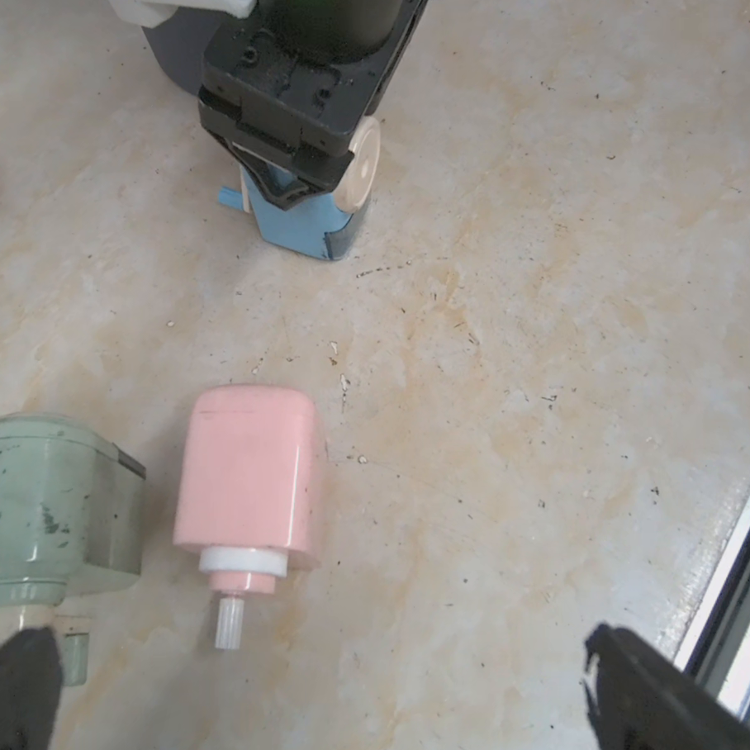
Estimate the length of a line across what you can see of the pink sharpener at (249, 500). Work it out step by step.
True span ≈ 11.5 cm
Opposite edges: (238, 645), (258, 385)
Span in the image = √((258 - 238)² + (645 - 385)²) = 261 px
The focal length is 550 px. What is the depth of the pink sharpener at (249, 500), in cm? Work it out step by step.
Distance from the camera = focal length × true span / span in the image = 550 × 11.5 / 261 = 24.2 cm
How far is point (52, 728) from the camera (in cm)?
9.0
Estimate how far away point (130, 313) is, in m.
0.352
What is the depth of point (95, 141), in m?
0.425
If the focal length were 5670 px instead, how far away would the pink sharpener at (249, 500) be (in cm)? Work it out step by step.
Distance from the camera = focal length × true span / span in the image = 5670 × 11.5 / 261 = 249.8 cm
